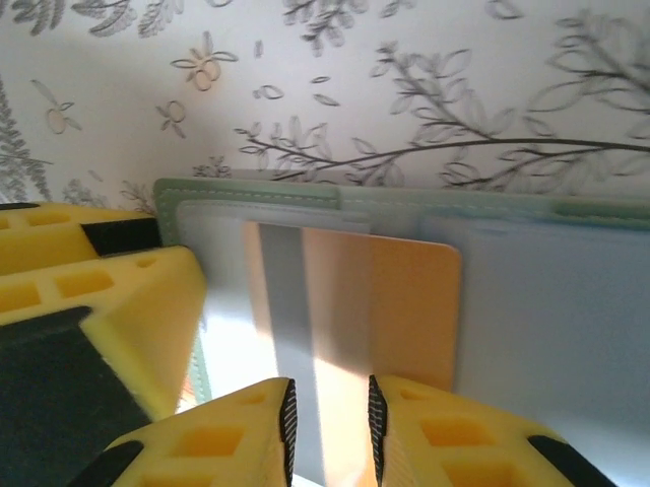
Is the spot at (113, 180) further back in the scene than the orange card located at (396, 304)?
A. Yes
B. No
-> A. Yes
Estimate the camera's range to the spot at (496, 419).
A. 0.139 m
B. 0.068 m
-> B. 0.068 m
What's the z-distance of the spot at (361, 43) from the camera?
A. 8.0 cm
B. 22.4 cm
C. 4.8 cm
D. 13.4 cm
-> A. 8.0 cm
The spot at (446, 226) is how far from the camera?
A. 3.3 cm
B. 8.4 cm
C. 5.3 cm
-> B. 8.4 cm
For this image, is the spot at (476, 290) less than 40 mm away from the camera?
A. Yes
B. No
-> B. No
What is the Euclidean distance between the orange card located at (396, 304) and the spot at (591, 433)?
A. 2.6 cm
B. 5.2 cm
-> B. 5.2 cm
